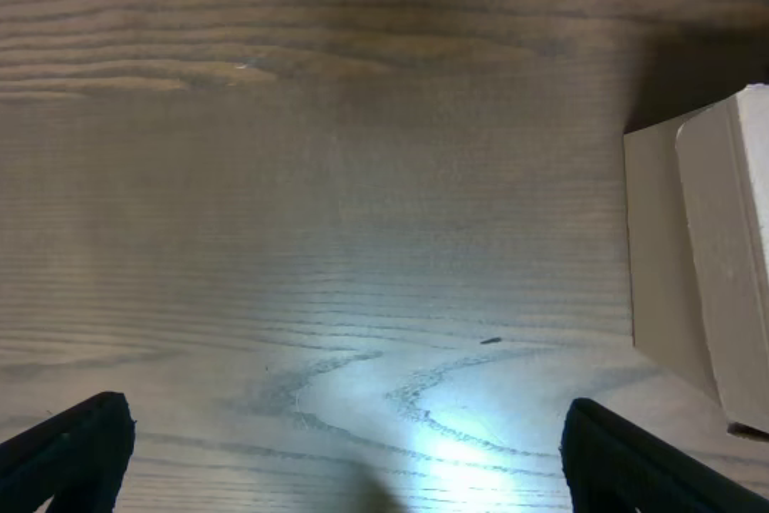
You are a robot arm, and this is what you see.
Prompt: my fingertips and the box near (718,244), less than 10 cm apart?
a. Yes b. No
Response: b. No

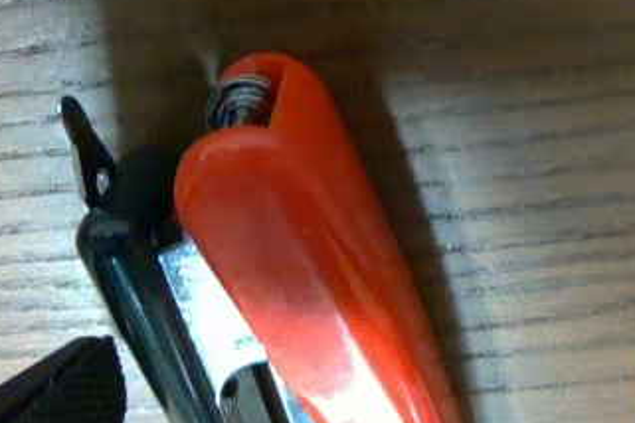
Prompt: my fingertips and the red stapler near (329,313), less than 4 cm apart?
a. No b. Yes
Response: b. Yes

